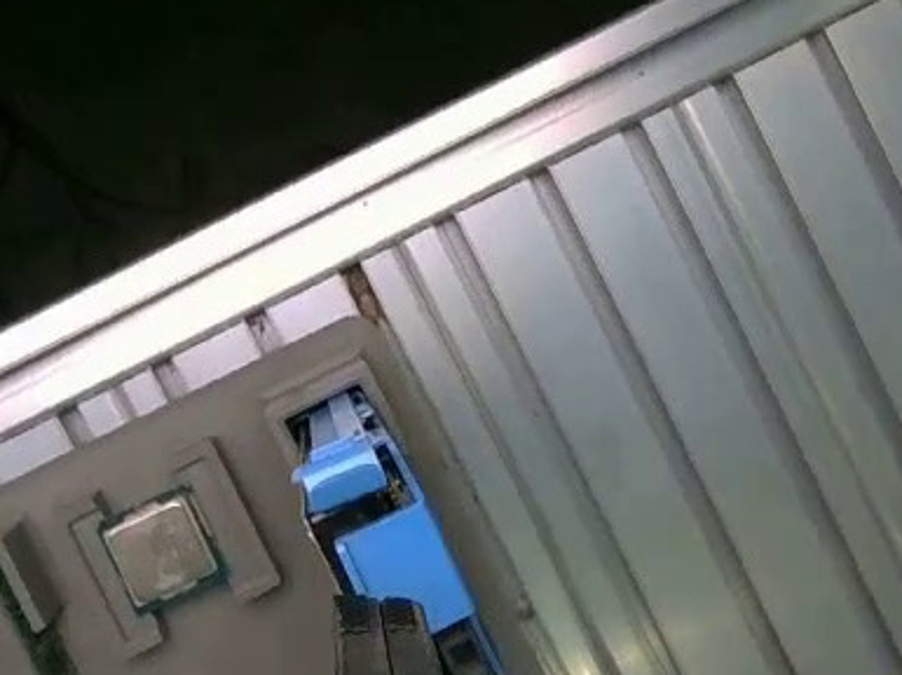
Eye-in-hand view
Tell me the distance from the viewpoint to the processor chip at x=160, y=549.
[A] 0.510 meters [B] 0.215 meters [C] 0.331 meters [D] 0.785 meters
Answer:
C
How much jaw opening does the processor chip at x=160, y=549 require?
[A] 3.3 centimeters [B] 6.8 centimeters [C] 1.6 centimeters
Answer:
A
